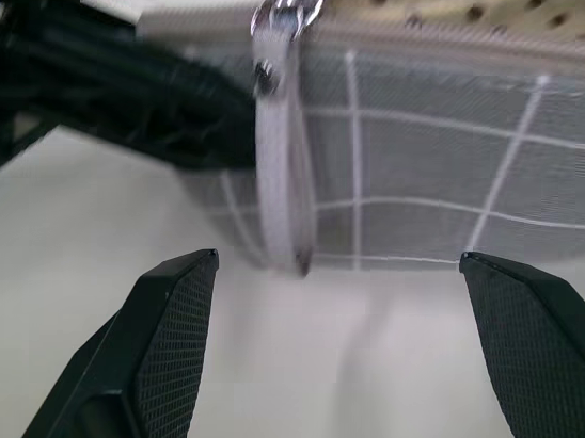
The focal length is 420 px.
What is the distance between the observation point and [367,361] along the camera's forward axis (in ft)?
0.634

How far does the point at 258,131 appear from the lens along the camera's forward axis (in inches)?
4.18

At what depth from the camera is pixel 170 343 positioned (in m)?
0.069

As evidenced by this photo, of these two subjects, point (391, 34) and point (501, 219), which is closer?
point (391, 34)

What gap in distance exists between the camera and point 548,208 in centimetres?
14.6

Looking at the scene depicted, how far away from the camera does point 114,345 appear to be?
0.061 m

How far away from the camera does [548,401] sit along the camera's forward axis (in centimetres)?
6.6

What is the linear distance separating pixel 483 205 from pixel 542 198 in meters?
0.019

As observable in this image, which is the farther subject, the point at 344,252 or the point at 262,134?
the point at 344,252

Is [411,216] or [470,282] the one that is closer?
[470,282]

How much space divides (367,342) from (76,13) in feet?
0.555

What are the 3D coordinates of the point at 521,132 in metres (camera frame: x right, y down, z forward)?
(0.064, -0.024, 0.117)

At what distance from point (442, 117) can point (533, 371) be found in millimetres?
69

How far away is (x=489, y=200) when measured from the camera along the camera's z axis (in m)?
0.144

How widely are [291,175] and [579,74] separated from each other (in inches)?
2.96

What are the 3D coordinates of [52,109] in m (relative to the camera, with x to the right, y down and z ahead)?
(-0.062, -0.028, 0.108)

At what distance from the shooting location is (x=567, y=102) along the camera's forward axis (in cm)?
10.7

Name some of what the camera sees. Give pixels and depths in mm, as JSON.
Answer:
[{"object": "pull strap", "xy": [285, 176], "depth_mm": 111}]
